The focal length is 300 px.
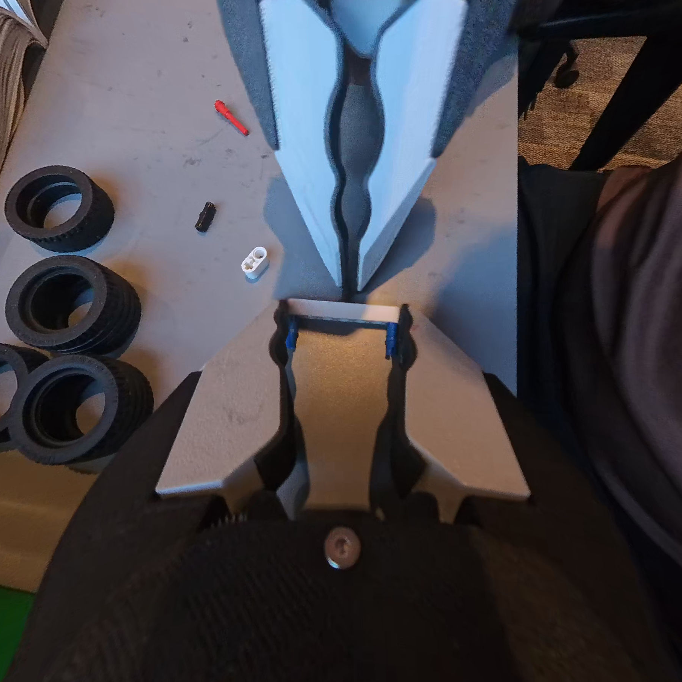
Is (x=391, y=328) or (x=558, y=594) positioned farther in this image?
(x=391, y=328)

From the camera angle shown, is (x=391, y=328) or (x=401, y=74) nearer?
(x=401, y=74)

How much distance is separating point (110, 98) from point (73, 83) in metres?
0.027

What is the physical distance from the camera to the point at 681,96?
103.7cm

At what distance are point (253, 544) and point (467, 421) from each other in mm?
54

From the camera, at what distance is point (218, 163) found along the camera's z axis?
172mm

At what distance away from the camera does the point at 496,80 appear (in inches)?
7.29

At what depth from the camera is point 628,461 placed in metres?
0.190

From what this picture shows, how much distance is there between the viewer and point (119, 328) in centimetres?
14.1

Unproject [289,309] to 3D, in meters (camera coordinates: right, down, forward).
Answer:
(-0.025, -0.016, 0.146)

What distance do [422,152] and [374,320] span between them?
0.235ft

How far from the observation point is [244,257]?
0.160 meters

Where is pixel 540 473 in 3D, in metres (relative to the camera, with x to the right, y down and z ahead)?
(0.043, 0.028, 0.065)

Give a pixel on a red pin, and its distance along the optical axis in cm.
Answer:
(231, 117), 17.3 cm

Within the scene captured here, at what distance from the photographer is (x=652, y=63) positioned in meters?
0.263

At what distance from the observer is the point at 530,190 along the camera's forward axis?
0.270 meters

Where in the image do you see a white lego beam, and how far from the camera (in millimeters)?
(342, 310), 146 millimeters

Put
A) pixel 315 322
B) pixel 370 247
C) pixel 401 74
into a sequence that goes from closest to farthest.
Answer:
pixel 401 74
pixel 370 247
pixel 315 322

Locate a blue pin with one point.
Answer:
(291, 335)

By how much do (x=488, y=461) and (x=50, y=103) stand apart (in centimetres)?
28.6

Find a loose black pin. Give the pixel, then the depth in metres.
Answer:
[205,216], 0.159 metres
